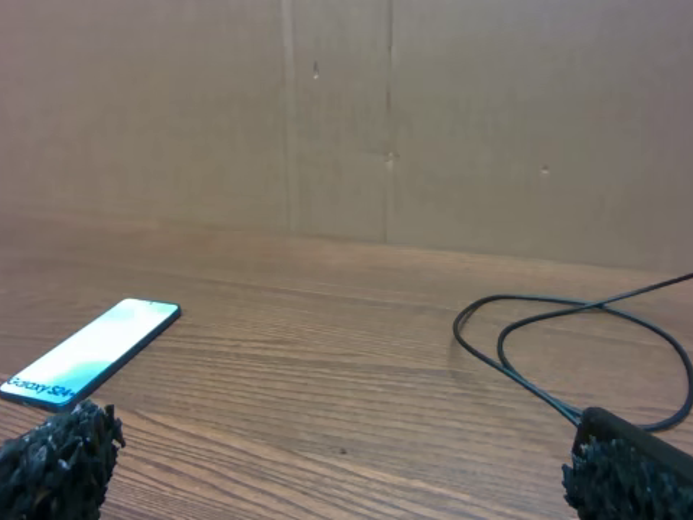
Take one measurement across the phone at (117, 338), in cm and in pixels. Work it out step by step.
True size: about 15.6 cm
Endpoints: (25, 404), (168, 303)
Size in the image = sqrt((168 - 25)^2 + (404 - 303)^2) = 175 px
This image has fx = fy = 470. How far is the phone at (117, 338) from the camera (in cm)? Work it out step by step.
Distance from the camera = focal length * true size / size in the image = 470 * 15.6 / 175 = 41.9 cm
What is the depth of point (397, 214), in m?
0.64
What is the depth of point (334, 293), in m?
0.54
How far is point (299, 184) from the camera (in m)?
0.67
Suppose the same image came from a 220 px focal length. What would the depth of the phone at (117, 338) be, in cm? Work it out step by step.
Distance from the camera = focal length * true size / size in the image = 220 * 15.6 / 175 = 19.6 cm
